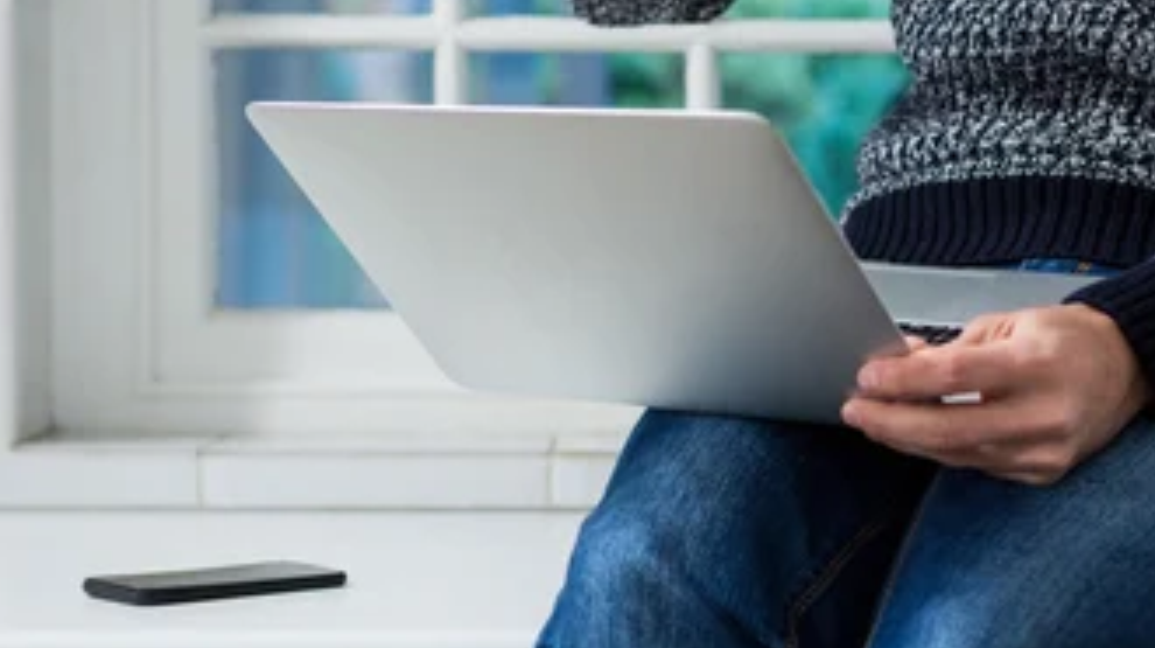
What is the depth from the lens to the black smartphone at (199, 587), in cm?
153.6
